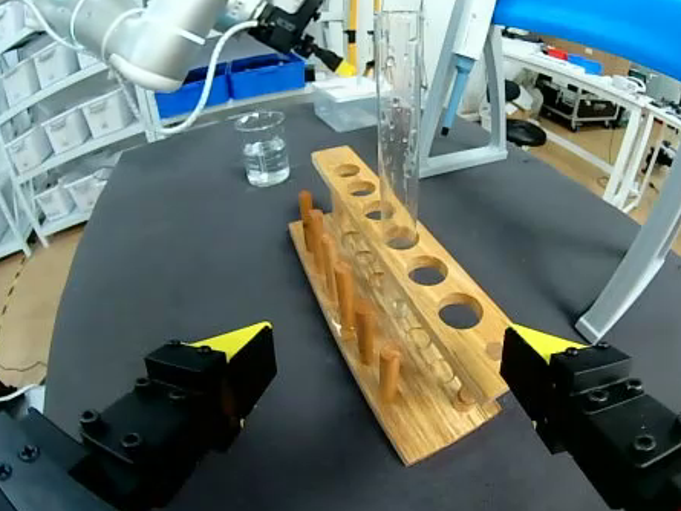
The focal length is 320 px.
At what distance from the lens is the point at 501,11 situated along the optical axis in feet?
0.723

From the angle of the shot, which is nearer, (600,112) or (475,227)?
(475,227)

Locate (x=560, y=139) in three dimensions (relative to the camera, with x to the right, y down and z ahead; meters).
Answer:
(1.520, -0.780, 1.759)

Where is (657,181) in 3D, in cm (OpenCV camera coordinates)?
(273.5, -55.4, 173.6)

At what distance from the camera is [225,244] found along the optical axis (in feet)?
1.084

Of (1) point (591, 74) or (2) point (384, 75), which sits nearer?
(2) point (384, 75)

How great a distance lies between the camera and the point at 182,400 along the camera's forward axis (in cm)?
6.4

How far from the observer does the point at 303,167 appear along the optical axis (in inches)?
17.24

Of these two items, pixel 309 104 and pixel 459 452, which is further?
pixel 309 104

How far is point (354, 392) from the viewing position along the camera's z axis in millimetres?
207

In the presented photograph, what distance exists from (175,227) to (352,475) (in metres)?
0.328

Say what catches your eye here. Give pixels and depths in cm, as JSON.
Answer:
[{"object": "tube", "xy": [400, 118], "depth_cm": 13.0}]

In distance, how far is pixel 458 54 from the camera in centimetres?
25.7

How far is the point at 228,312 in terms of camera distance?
0.870 ft

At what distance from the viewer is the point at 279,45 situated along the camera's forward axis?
0.419 metres

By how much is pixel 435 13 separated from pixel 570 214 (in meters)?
2.524

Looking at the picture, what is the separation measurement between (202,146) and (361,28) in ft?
6.501

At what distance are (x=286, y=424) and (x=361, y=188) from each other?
17.5 cm
